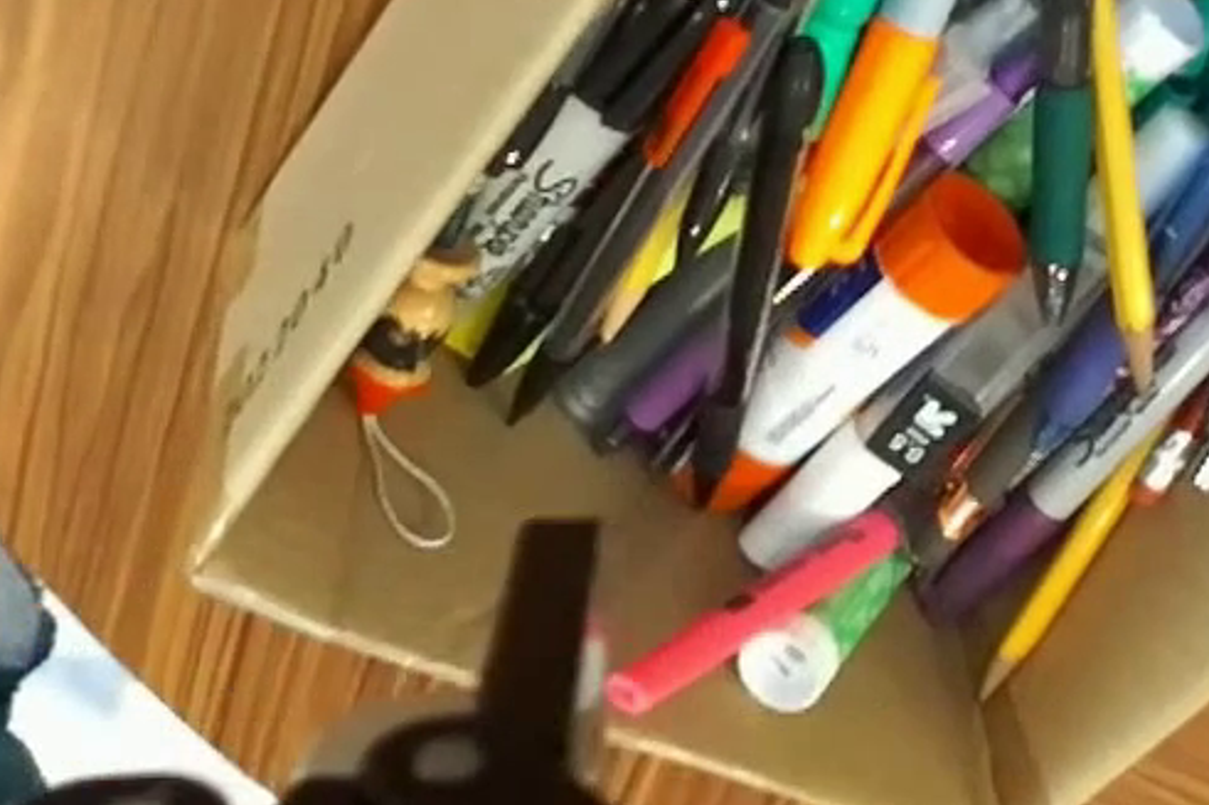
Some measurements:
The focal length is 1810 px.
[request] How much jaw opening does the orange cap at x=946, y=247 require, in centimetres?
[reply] 2.8 centimetres
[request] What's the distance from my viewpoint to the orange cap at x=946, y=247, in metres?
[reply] 0.367 metres
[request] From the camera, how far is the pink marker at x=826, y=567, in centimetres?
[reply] 40.0 centimetres
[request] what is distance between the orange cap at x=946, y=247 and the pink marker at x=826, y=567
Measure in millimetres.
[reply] 79 millimetres
